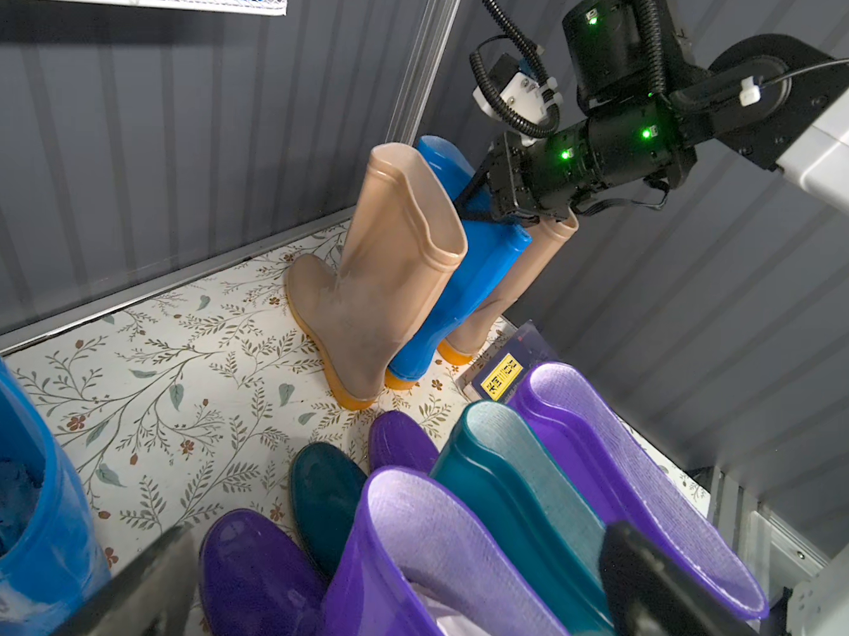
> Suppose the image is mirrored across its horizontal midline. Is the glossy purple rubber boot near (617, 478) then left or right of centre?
Right
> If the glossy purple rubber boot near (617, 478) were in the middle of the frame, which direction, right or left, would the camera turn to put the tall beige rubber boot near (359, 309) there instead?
Left
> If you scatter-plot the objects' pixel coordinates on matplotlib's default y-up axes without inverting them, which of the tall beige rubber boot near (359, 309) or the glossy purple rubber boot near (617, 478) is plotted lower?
The tall beige rubber boot
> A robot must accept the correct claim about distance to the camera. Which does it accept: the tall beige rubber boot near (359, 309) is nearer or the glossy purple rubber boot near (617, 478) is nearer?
The glossy purple rubber boot is nearer
